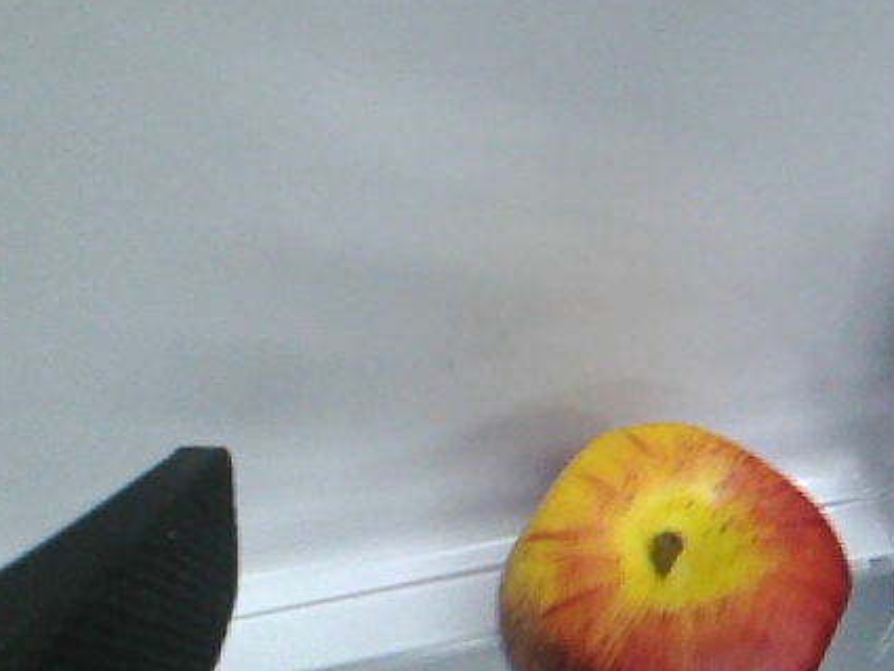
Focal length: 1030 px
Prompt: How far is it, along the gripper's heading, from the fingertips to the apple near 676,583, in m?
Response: 0.062 m

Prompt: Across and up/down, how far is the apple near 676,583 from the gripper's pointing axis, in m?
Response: right: 0.019 m, then down: 0.055 m

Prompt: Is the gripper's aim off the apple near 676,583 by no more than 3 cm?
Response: no

